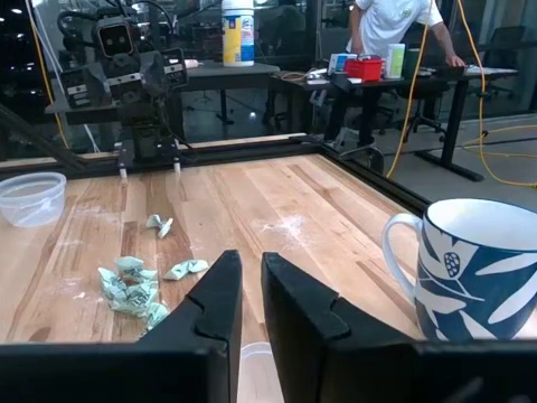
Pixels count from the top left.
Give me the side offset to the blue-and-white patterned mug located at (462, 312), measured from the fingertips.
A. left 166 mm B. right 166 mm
B.

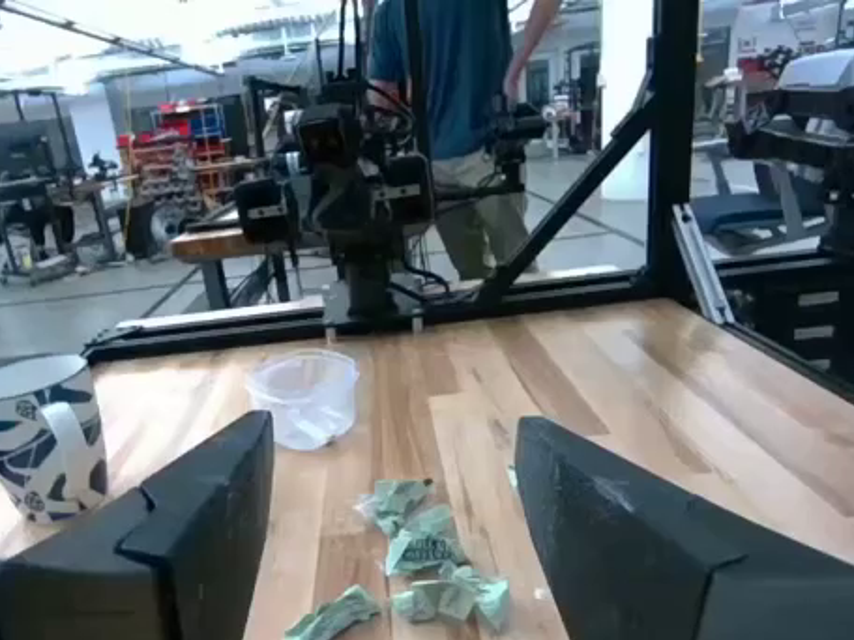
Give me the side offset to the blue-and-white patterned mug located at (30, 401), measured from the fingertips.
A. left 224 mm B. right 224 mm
A.

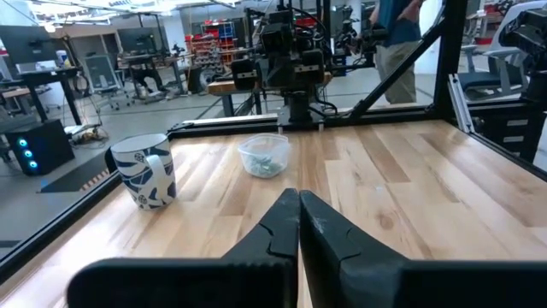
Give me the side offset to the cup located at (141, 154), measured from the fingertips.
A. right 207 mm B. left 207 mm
B.

